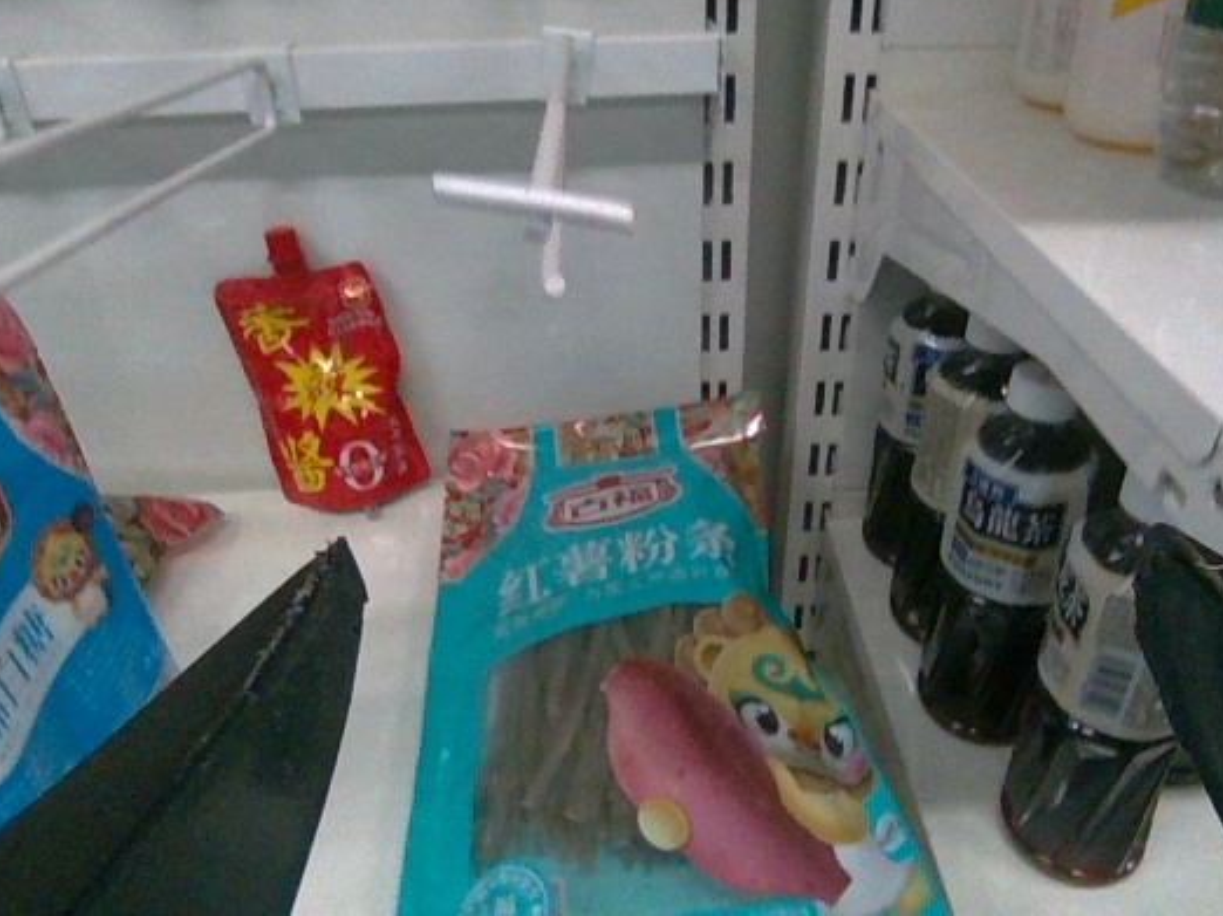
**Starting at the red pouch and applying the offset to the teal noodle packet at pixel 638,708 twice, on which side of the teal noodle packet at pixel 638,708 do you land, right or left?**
Right

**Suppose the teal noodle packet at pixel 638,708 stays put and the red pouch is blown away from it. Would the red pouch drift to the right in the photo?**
No

